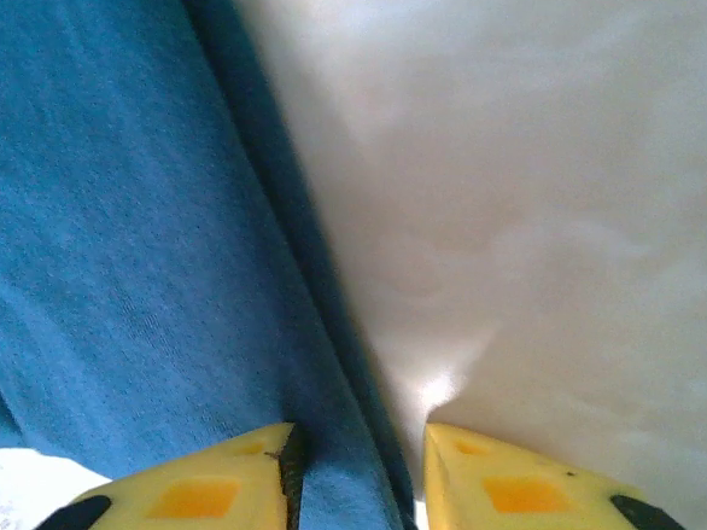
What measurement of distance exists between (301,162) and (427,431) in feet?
0.171

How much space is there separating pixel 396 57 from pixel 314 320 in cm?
4.8

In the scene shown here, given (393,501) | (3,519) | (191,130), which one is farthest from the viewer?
(3,519)

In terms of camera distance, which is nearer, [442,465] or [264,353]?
[442,465]

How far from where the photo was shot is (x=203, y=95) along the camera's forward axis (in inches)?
3.05

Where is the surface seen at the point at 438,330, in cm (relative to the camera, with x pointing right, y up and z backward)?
(1.4, -1.1, -7.9)

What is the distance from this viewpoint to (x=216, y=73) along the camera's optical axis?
7.9 cm

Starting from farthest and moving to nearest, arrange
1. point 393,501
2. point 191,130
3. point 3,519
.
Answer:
point 3,519 > point 393,501 > point 191,130

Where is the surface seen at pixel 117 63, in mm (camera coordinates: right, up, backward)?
(-40, 34, -80)

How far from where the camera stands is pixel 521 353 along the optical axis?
0.238 feet

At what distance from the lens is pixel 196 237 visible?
0.090 m

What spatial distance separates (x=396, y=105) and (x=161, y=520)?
6.3 centimetres

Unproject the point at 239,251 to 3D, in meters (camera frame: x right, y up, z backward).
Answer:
(-0.021, 0.002, -0.087)

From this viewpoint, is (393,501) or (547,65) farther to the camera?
(393,501)

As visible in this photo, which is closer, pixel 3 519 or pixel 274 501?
pixel 274 501

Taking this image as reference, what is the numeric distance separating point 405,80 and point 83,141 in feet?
0.225

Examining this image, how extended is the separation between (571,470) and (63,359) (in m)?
0.136

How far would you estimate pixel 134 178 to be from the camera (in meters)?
0.091

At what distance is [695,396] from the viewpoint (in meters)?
0.062

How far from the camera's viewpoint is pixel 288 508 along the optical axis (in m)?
0.081

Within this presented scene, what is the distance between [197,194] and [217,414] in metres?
0.053

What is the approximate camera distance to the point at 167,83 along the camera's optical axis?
77 mm

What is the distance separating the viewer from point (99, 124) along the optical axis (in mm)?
90
